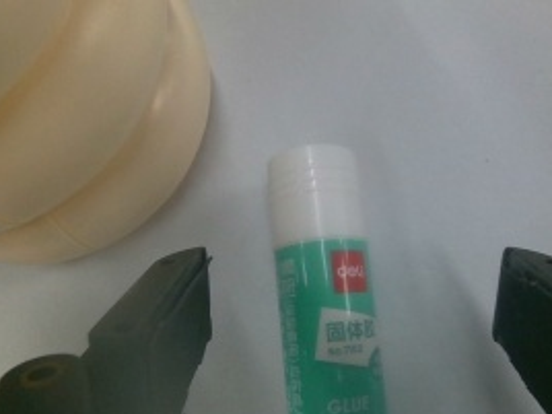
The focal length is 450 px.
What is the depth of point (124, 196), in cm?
11.9
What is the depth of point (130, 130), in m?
0.10
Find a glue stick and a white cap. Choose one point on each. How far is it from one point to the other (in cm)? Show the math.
Glue stick: at (336, 396), depth ≈ 10.3 cm
White cap: at (312, 171), depth ≈ 11.3 cm
Gap in the image plane ≈ 5.4 cm
Depth gap = 11.3 - 10.3 = 1.0 cm
Straight-line distance = √(gap in the image plane² + depth gap²) = √(5.4² + 1.0²) = 5.5 cm
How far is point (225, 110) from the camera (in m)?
0.15
